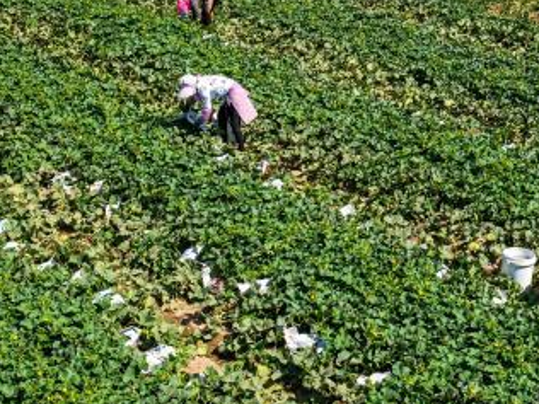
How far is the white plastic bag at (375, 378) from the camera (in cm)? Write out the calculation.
Edge pixels: (355, 383), (391, 375)
True size: about 34.6 cm
Size in pixels = sqrt((391 - 355)^2 + (383 - 375)^2) = 37 px
Focal length: about 860 px
Depth = focal length * true size / size in pixels = 860 * 34.6 / 37 = 804.2 cm
